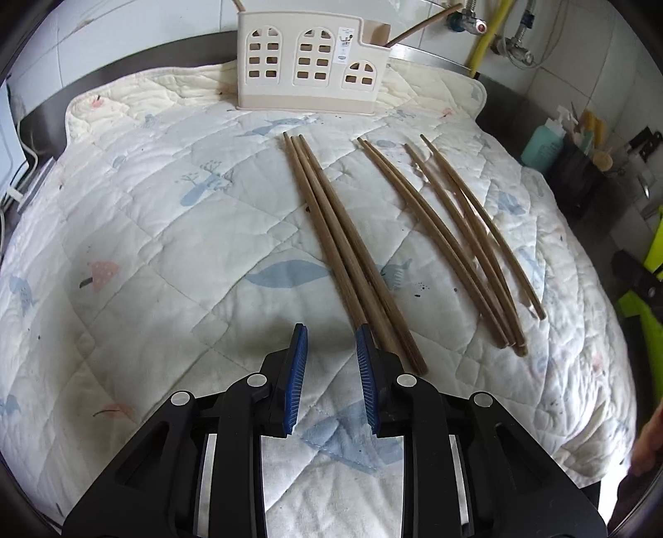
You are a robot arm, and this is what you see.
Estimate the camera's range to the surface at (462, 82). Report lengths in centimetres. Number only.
33.4
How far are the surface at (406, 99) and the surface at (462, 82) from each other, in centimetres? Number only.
12.6
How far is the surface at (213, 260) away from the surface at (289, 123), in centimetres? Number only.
20.1
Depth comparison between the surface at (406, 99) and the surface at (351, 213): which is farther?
surface at (406, 99)
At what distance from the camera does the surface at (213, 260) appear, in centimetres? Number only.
14.4
